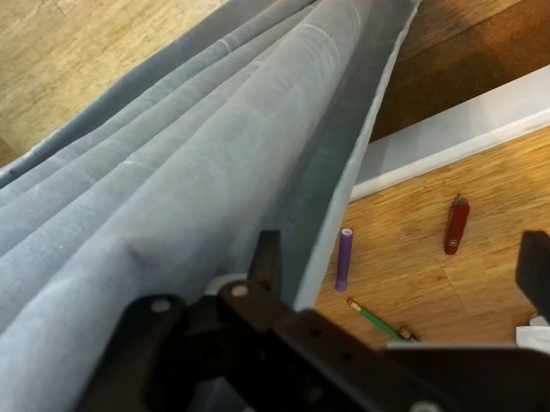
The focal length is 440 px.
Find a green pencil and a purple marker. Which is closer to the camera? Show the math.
Green pencil: pixel (380, 324), depth ≈ 75.2 cm
Purple marker: pixel (345, 254), depth ≈ 67.4 cm
Comparison: 67.4 < 75.2
Answer: purple marker
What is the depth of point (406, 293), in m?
0.707
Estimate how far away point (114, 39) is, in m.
1.310
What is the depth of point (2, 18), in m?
1.343
